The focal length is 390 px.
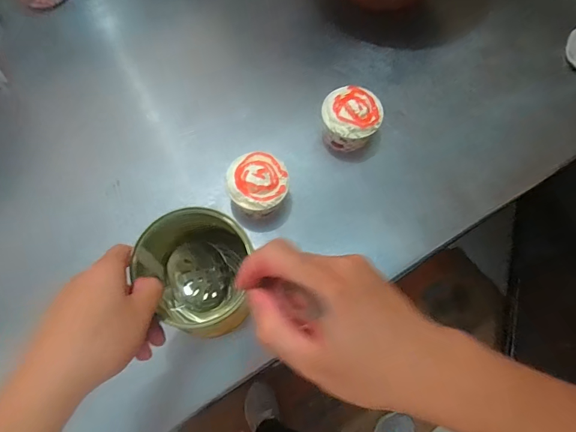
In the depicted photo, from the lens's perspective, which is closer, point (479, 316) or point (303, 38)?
point (303, 38)

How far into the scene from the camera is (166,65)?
26.65 inches

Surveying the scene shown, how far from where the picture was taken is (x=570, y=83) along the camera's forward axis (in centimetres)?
64.9

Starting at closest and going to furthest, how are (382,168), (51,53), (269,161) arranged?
(269,161)
(382,168)
(51,53)

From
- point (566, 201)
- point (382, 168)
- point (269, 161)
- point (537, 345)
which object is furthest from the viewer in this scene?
point (537, 345)

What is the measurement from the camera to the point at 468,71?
63.5 centimetres

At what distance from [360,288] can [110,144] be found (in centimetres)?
62.0

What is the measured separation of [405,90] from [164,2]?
1.416 feet

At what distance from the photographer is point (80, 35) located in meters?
0.64

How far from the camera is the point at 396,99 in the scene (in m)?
0.60

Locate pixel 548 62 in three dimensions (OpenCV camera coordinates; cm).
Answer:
(41.1, -24.4, 65.1)

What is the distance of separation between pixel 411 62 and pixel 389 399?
560mm

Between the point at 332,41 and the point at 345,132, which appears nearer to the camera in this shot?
the point at 345,132

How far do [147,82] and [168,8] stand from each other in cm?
13.0

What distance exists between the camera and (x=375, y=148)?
0.57 m

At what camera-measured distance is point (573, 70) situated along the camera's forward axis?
0.65 meters

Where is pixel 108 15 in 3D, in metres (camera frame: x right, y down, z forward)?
(-0.311, -0.346, 0.642)

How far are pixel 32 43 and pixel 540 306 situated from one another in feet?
4.52

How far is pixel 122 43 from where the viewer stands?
65.6cm

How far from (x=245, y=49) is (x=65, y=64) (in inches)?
12.24

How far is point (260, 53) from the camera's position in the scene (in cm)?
66.6

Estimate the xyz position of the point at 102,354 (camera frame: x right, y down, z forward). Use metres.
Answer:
(-0.114, 0.085, 0.229)

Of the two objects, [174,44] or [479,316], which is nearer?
[174,44]
